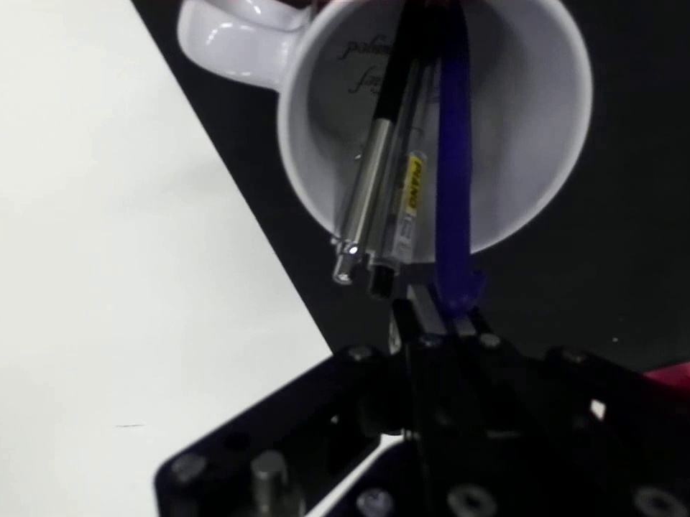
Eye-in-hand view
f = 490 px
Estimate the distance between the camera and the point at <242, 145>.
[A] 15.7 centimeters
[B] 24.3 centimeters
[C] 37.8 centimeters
[B] 24.3 centimeters
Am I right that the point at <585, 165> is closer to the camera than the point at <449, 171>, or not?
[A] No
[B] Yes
[A] No
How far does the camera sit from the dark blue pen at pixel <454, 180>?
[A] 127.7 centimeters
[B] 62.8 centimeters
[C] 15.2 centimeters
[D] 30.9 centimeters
[C] 15.2 centimeters
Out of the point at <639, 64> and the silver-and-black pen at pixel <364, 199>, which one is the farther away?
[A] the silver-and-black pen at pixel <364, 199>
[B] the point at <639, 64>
[B] the point at <639, 64>
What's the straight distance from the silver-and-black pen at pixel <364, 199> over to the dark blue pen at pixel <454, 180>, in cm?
2.8 centimeters.
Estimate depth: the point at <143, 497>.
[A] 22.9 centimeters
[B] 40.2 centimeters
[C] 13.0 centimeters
[B] 40.2 centimeters
